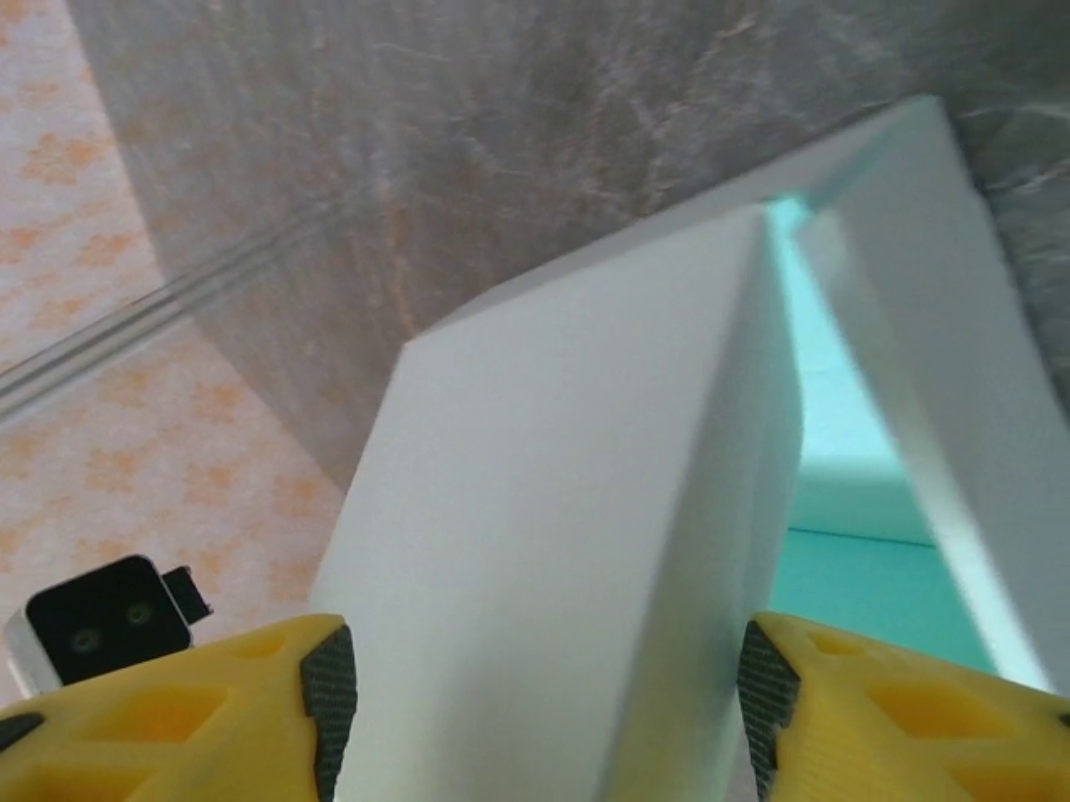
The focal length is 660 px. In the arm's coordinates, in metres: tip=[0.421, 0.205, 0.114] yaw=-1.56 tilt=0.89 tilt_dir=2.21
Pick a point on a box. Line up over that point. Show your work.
Box: pixel (569, 503)
Going straight down, the gripper lands at: (544, 641)
Gap right in the image ≈ -0.012 m (measured parallel to the ground, though from here the point appears right of the landing spot)
Gap up in the image ≈ 0.004 m
Image right, in the arm's axes = (cos(yaw), sin(yaw)) = (cos(-1.56), sin(-1.56)) = (0.011, -1.000)
Image up, in the arm's axes = (-sin(yaw), cos(yaw)) = (1.000, 0.011)
Move = gap right · image right + gap up · image up = -0.012 · (0.011, -1.000) + 0.004 · (1.000, 0.011) = (0.004, 0.012) m
Goal = tip + move = (0.421, 0.205) + (0.004, 0.012) = (0.425, 0.217) m
Length of the move = √(0.004² + 0.012²) = 0.013 m
Lined up already (within 0.02 m)? 0.013 < 0.02, so yes
